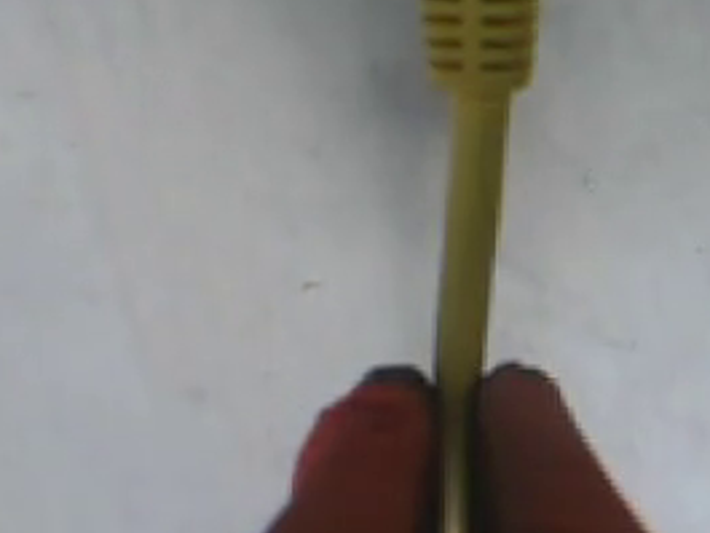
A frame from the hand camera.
Need depth of pixel (124, 424) from the camera. (Unit: centimeters) Just the number.

17.5

Need depth of pixel (258, 496) from the camera. (Unit: centimeters) Just the number.

17.4

Need depth of pixel (135, 223) from the camera. (Unit: centimeters) Just the number.

16.6

Need depth of pixel (663, 25) from the camera. (Unit: centimeters) Just the number.

14.5

Need depth of pixel (73, 480) from the camera. (Unit: centimeters) Just the number.

17.8

Need depth of pixel (569, 28) from the camera. (Unit: centimeters) Just the number.

14.8

What's the z-distance of pixel (588, 76) from the camera in centimeters? Just the number.

14.9

